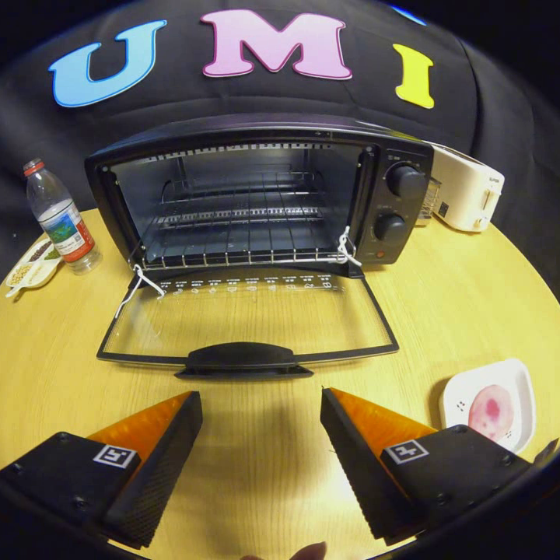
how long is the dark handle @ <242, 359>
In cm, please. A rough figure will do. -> The longest measurement of the dark handle @ <242, 359> is around 9 centimetres.
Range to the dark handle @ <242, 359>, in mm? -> Looking through the camera, the dark handle @ <242, 359> is about 197 millimetres away.
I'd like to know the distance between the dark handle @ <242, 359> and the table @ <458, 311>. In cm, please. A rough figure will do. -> The Euclidean distance from the dark handle @ <242, 359> to the table @ <458, 311> measures 28 centimetres.
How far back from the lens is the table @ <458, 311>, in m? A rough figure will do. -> Measured from the camera, the table @ <458, 311> is 0.26 metres away.
